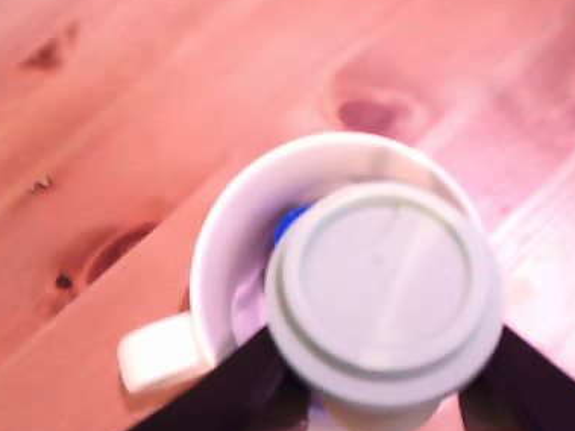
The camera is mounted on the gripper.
1. I'd like the distance from the camera to the point at <381, 284>. (in m)
0.093 m, roughly.
2. From the camera's point of view, is the spot at pixel <395, 242> or the spot at pixel <225, 38> farther away?
The spot at pixel <225, 38>, it's more distant.
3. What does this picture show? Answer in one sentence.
A gripper holds a pale grey, round-topped object over a white mug on a knotty surface, with something blue partly visible in the mug.
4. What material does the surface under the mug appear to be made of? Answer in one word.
Wood
5. I'm trying to tell which is farther from the camera, the spot at pixel <235, 67> or the cup at <226, 258>.
The spot at pixel <235, 67> is further away.
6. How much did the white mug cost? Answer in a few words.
Can't tell from the photo.
7. From this vantage point, how far off is the spot at pixel <69, 284>, in m?
0.274 m from the camera.
